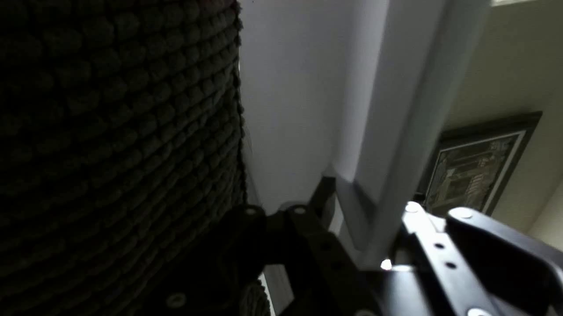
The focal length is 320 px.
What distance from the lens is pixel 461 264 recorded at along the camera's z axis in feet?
0.298

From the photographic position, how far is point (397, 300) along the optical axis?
0.083 metres

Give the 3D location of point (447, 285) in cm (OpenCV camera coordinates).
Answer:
(4.3, 3.3, 8.5)

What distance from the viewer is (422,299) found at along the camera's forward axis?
0.084 metres

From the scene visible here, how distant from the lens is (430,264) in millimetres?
97

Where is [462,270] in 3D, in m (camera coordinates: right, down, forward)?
(0.048, 0.030, 0.088)

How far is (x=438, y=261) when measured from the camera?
98 millimetres

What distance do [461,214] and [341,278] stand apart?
6.7 centimetres

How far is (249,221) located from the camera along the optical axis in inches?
4.71

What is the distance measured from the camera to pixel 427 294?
0.086 meters

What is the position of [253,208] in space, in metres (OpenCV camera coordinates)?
(-0.013, 0.020, 0.129)

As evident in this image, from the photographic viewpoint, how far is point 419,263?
0.361 feet

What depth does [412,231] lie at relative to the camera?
0.123m
